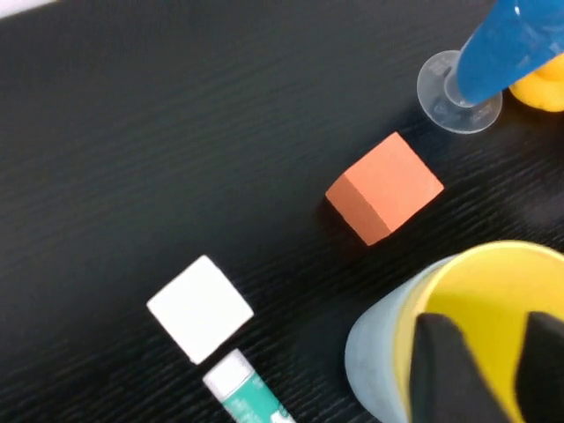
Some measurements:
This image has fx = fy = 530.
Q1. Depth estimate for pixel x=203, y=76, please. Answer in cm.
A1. Looks like 31.9 cm.

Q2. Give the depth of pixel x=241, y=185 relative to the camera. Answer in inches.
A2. That's 11.8 in.

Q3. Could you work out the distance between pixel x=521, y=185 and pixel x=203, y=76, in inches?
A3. About 7.9 in apart.

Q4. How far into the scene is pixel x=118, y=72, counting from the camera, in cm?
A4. Roughly 31.0 cm.

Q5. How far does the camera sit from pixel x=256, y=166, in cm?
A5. Estimated at 30.6 cm.

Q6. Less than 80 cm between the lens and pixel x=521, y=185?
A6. Yes

